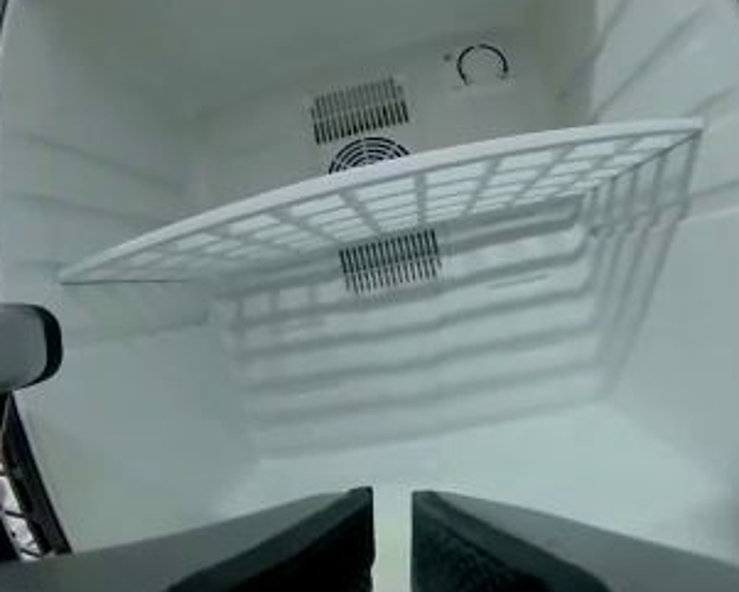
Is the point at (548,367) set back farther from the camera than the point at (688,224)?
yes
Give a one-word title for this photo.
Fridge
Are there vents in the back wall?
Yes, there are.
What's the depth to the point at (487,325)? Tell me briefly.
Close to 12.7 inches.
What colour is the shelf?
The shelf is white.
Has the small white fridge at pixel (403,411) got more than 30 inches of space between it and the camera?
no
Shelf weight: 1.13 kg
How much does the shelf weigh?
The shelf weighs 1.13 kg.
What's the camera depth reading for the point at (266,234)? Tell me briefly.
Roughly 8.6 inches.
